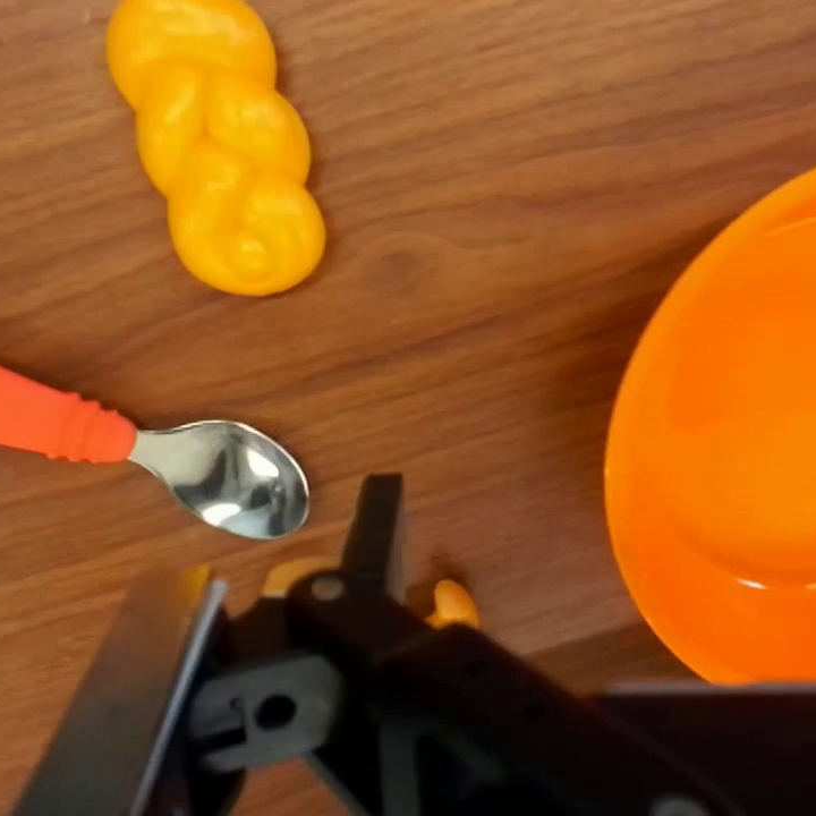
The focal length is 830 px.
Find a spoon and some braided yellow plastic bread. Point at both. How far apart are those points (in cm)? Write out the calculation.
Spoon: at (223, 466), depth ≈ 23.5 cm
Braided yellow plastic bread: at (223, 145), depth ≈ 19.7 cm
Gap in the image plane ≈ 8.0 cm
Depth gap = 23.5 - 19.7 = 3.8 cm
Straight-line distance = √(gap in the image plane² + depth gap²) = √(8.0² + 3.8²) = 8.9 cm
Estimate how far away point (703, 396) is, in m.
0.253
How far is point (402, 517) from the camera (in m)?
0.143
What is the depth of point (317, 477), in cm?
24.7
